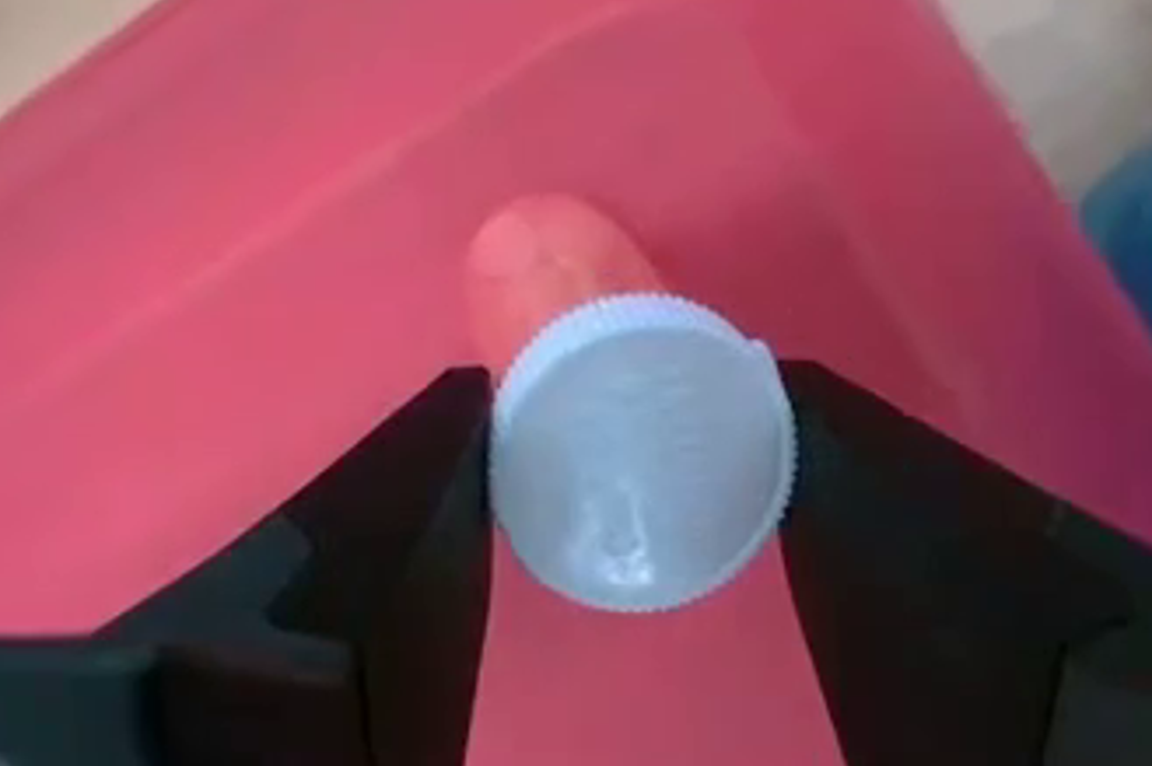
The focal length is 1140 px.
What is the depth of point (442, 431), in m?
0.088
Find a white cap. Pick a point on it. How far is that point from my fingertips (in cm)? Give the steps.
Where the fingertips would meet: at (626, 417), depth ~ 11.0 cm
White cap: at (639, 449), depth ~ 9.1 cm
Forward = object depth - fingertip depth = 9.1 - 11.0 = -1.9 cm
Right of the fingertips ~ -0.1 cm
Down from the fingertips ~ -0.1 cm
Distance = sqrt(forward**2 + right**2 + down**2) = sqrt((-1.9)**2 + (-0.1)**2 + (-0.1)**2) = 1.9 cm
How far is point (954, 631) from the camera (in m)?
0.068
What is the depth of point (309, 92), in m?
0.164
